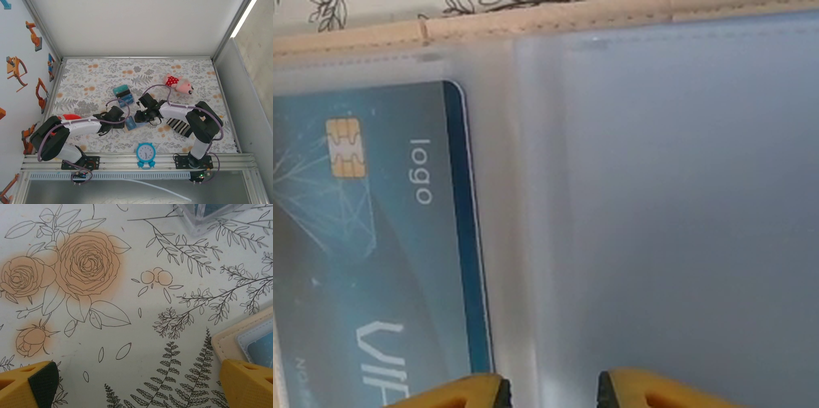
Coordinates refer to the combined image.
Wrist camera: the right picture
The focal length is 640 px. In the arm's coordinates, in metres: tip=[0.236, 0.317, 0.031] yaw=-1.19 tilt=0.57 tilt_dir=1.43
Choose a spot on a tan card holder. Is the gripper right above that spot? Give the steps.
Tan card holder: at (680, 5)
Spot straight below the gripper: (588, 371)
Gap right in the image ≈ 0.012 m
Gap up in the image ≈ 0.058 m
Image right, in the arm's axes = (cos(yaw), sin(yaw)) = (cos(-1.19), sin(-1.19)) = (0.372, -0.928)
Image up, in the arm's axes = (-sin(yaw), cos(yaw)) = (0.928, 0.372)
Move = gap right × image right + gap up × image up = 0.012 × (0.372, -0.928) + 0.058 × (0.928, 0.372) = (0.058, 0.010) m
Target = tip + move = (0.236, 0.317) + (0.058, 0.010) = (0.294, 0.327) m
Length of the move = √(0.058² + 0.010²) = 0.059 m
Lined up (within 0.02 m)? 0.059 ≥ 0.02, so no
